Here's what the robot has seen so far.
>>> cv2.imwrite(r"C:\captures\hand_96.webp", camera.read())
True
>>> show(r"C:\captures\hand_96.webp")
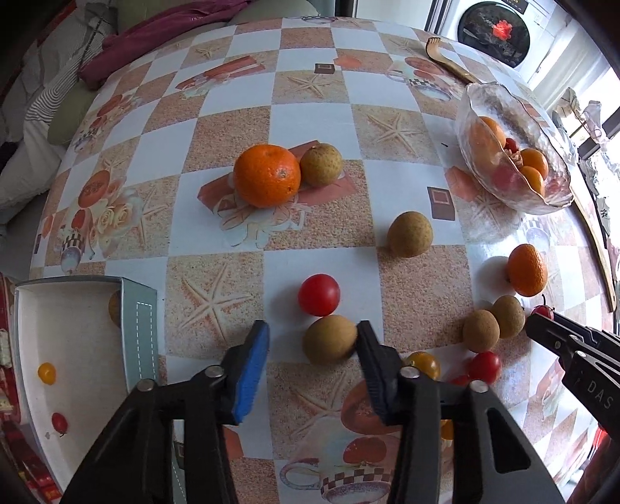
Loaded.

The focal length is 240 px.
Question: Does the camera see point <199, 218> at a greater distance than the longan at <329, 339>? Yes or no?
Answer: Yes

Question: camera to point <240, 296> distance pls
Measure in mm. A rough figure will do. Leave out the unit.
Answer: 130

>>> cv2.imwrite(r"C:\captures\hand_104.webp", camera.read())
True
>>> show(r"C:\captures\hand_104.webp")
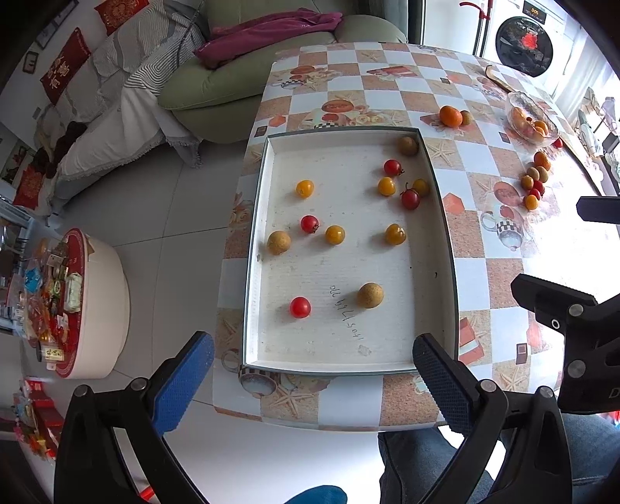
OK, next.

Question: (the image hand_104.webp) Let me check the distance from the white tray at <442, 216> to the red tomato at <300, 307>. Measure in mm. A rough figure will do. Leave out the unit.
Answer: 177

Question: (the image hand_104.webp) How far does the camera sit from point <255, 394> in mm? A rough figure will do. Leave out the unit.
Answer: 235

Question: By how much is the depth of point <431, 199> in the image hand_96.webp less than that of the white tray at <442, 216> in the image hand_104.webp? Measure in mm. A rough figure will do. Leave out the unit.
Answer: 80

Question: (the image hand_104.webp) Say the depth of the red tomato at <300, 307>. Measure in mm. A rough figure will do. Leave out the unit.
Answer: 234

